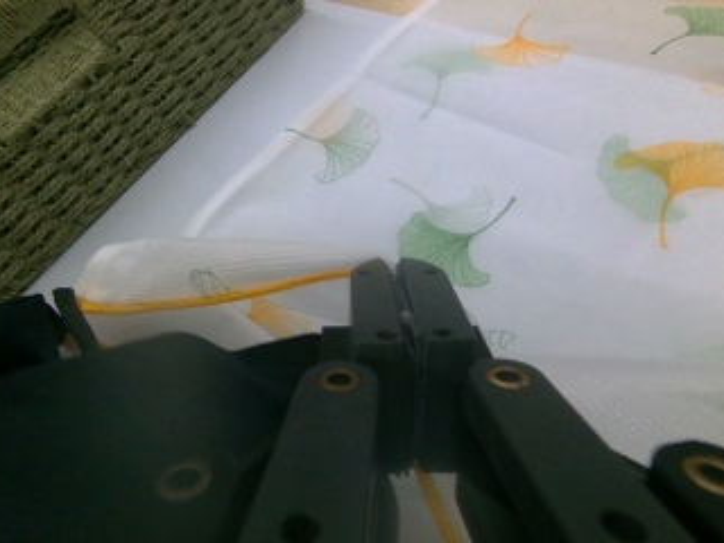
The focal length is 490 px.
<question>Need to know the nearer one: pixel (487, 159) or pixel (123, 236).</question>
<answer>pixel (487, 159)</answer>
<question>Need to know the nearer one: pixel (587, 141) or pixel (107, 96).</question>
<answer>pixel (587, 141)</answer>
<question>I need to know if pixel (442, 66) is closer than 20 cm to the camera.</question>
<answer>no</answer>
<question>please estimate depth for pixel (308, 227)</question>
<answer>26.8 cm</answer>
